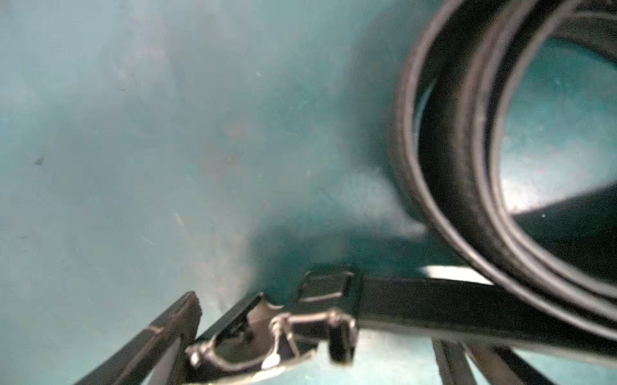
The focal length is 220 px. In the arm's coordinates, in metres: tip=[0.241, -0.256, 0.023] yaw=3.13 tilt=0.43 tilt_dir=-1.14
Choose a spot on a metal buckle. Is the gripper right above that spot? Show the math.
Metal buckle: pixel (234, 358)
Spot straight below the gripper: (306, 309)
Gap right in the picture: about -0.021 m
Gap up in the picture: about -0.003 m
Picture right, in the arm's axes = (cos(yaw), sin(yaw)) = (cos(3.13), sin(3.13)) = (-1.000, 0.012)
Picture up, in the arm's axes = (-sin(yaw), cos(yaw)) = (-0.012, -1.000)
Move = gap right * picture right + gap up * picture up = -0.021 * (-1.000, 0.012) + (-0.003) * (-0.012, -1.000) = (0.021, 0.003) m
Target = tip + move = (0.241, -0.256) + (0.021, 0.003) = (0.262, -0.253) m
Distance to move = sqrt(0.021^2 + 0.003^2) = 0.021 m
Lined up (within 0.02 m)? 0.021 >= 0.02, so no
